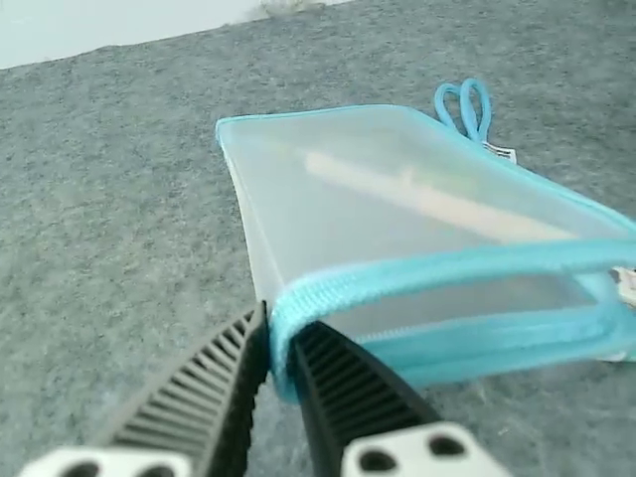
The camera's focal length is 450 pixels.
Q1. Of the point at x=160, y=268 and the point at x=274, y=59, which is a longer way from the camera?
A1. the point at x=274, y=59

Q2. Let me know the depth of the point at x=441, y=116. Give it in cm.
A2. approx. 28.9 cm

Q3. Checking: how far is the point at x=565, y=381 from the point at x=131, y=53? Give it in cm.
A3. approx. 38.8 cm

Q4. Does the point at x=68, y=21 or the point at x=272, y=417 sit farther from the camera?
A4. the point at x=68, y=21

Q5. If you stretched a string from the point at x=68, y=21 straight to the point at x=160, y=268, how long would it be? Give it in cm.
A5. approx. 27.0 cm

